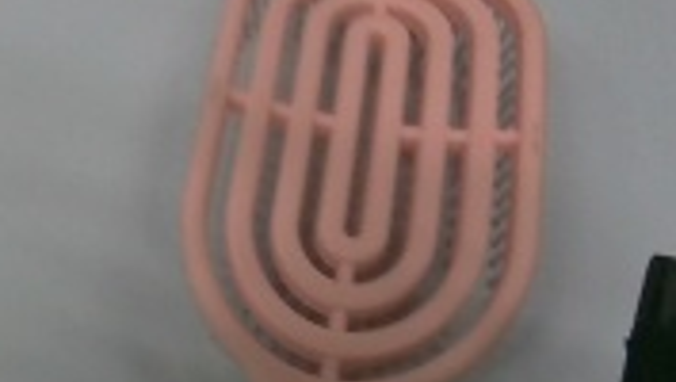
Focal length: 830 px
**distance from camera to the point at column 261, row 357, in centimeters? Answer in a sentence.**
Relative to the camera, the point at column 261, row 357 sits at a depth of 16.7 centimeters.

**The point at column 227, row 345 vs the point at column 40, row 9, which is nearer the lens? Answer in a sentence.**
The point at column 227, row 345 and the point at column 40, row 9 differ in depth, and the closer of them is the point at column 227, row 345.

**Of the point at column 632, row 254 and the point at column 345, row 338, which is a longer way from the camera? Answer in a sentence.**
Of the point at column 632, row 254 and the point at column 345, row 338, the one with the larger depth is the point at column 632, row 254.

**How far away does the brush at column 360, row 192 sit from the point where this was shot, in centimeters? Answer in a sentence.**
Relative to the camera, the brush at column 360, row 192 sits at a depth of 18.5 centimeters.

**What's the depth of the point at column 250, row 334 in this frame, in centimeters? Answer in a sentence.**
Along the camera's viewing axis, the point at column 250, row 334 is 16.9 centimeters out.

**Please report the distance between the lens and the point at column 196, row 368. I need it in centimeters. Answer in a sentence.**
The distance from the camera to the point at column 196, row 368 comes out to 19.0 centimeters.

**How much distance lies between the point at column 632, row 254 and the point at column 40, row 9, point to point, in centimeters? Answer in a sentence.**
The straight-line distance between the point at column 632, row 254 and the point at column 40, row 9 is 16.8 centimeters.

